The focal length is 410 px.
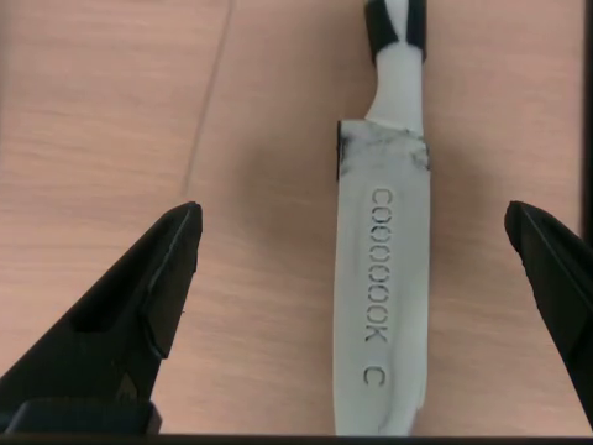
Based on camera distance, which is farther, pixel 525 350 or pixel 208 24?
pixel 208 24

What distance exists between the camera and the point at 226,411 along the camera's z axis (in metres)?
0.202

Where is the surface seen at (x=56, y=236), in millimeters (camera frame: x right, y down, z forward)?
(-137, 8, 241)

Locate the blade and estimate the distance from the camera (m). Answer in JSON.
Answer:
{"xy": [384, 284], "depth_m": 0.191}

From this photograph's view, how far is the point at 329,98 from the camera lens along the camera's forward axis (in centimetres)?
23.7

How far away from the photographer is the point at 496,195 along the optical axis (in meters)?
0.207

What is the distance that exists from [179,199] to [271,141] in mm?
62

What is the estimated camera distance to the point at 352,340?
0.611 feet

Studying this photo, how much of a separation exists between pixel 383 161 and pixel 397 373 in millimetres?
102

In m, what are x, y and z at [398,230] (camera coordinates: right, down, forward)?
(0.050, 0.004, 0.195)

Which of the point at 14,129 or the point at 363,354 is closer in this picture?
the point at 363,354

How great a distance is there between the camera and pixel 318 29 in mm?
252

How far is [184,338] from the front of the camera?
0.702ft

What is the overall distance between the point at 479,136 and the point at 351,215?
88 millimetres

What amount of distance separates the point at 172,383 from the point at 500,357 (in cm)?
16.3

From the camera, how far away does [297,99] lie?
24.0cm

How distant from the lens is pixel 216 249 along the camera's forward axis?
0.734 feet
